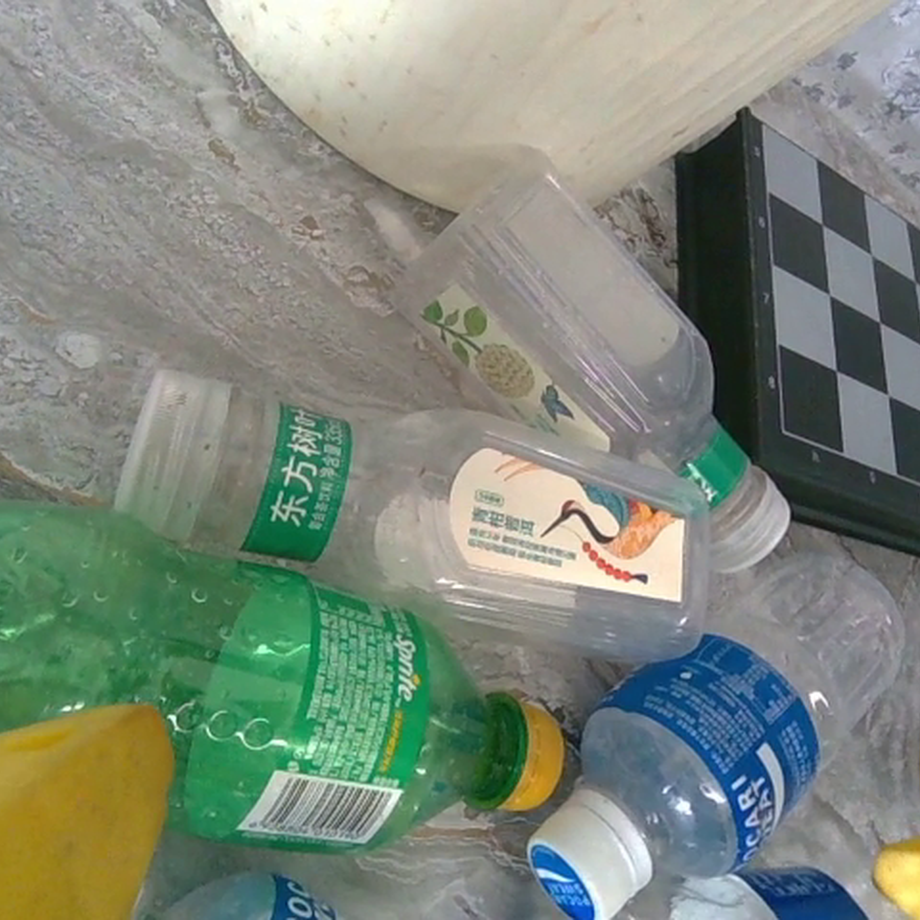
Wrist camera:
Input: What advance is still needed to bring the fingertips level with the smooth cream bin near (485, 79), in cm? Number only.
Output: 18.0
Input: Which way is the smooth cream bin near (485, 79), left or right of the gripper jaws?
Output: left
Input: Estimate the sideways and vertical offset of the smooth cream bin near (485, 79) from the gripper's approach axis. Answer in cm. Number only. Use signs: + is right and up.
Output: -1.7, 7.8
